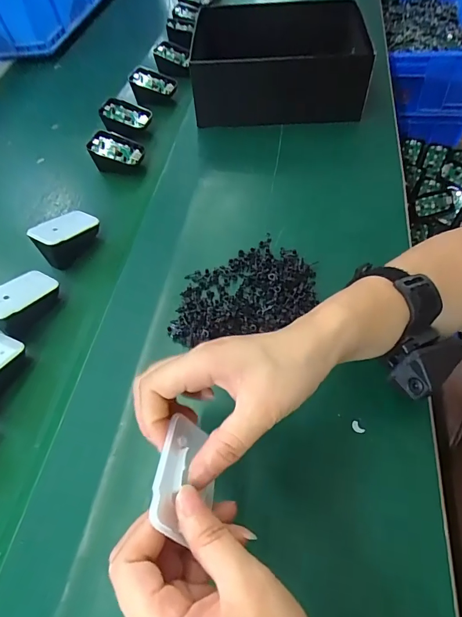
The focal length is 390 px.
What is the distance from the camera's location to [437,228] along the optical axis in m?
0.698

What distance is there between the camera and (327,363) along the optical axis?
0.800 feet

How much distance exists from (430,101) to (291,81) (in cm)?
58.2

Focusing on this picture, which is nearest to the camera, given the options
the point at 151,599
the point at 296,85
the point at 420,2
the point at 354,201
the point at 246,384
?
the point at 151,599

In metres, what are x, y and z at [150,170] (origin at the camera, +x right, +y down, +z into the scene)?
(-0.108, -0.184, 0.527)

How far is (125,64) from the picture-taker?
2.384ft

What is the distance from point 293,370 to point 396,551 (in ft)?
0.499

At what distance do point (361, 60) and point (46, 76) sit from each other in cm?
55.8

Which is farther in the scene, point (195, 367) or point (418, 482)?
point (418, 482)

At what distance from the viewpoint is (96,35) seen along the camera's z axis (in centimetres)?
69.4

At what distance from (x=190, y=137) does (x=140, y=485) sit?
44.3 cm

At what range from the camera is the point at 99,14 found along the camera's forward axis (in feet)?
2.241

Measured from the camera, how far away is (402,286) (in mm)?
283

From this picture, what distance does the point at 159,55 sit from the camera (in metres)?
0.618

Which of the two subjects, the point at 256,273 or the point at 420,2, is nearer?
the point at 256,273

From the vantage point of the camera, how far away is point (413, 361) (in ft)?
0.892

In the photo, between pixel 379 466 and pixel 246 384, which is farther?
pixel 379 466

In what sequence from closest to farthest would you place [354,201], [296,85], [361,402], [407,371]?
[407,371] → [361,402] → [354,201] → [296,85]

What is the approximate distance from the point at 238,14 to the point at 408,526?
0.638 m

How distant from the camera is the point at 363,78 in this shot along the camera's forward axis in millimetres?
506

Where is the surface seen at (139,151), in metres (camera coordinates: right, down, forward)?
(-0.119, -0.203, 0.511)

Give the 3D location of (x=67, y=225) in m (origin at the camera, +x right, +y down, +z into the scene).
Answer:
(-0.177, -0.089, 0.425)

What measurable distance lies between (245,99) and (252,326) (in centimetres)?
37.3
